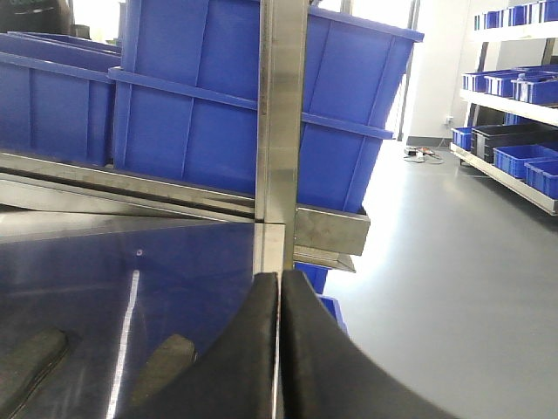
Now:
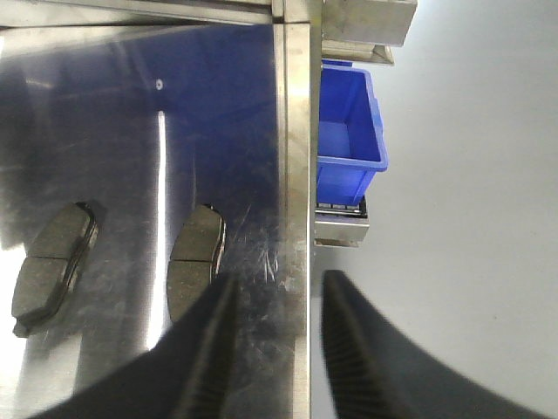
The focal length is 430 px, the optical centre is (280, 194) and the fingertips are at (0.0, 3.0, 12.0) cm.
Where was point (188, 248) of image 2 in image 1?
[158, 367]
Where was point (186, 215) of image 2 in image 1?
[157, 344]
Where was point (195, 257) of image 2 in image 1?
[164, 375]
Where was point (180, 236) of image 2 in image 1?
[152, 356]
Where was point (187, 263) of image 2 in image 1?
[155, 379]
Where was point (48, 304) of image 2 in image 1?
out of view
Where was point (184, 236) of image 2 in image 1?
[156, 357]
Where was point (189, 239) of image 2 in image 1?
[160, 360]
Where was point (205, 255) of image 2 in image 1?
[174, 374]
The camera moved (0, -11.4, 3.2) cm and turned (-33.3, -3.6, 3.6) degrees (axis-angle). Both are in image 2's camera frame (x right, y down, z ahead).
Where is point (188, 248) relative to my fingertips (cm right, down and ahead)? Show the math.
Match in image 1: (158, 367)
Lens distortion: small
Without the rotation = (158, 367) rotated by (33.3, 3.6, -3.6) degrees = (196, 113)
Shift in y = 113 − 248 = -135 px
Pixels from centre = 113 − 194 = -81 px
Depth = (focal length × move down − pixels from centre × move ahead) / shift = (430 × (-11.4) − (-81) × 3.2) / (-135) = (-4902 − (-259.2)) / (-135) = -4642.8 / (-135) = 34.4 cm
Right of the camera = (x − centre x) × depth / focal length = (188 − 280) × 34.4 / 430 = -7.4 cm
Down from the camera = (y − centre y) × depth / focal length = (248 − 194) × 34.4 / 430 = 4.3 cm
Offset = (right, down, depth) − fingertips = (-7.4, 4.3, 34.4) − (0.0, 3.0, 12.0) = (-7.4, 1.3, 22.4) cm
If I closed now, would that point be between the fingertips? no
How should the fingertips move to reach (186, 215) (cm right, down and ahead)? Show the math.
Match in image 1: (157, 344)
Lens distortion: small
Without the rotation = (157, 344) rotated by (33.3, 3.6, -3.6) degrees = (191, 92)
Shift in y = 92 − 215 = -123 px
Pixels from centre = 92 − 194 = -102 px
Depth = (focal length × move down − pixels from centre × move ahead) / shift = (430 × (-11.4) − (-102) × 3.2) / (-123) = (-4902 − (-326.4)) / (-123) = -4575.6 / (-123) = 37.2 cm
Right of the camera = (x − centre x) × depth / focal length = (186 − 280) × 37.2 / 430 = -8.1 cm
Down from the camera = (y − centre y) × depth / focal length = (215 − 194) × 37.2 / 430 = 1.8 cm
Offset = (right, down, depth) − fingertips = (-8.1, 1.8, 37.2) − (0.0, 3.0, 12.0) = (-8.1, -1.2, 25.2) cm
If I closed now, would that point be between the fingertips? no
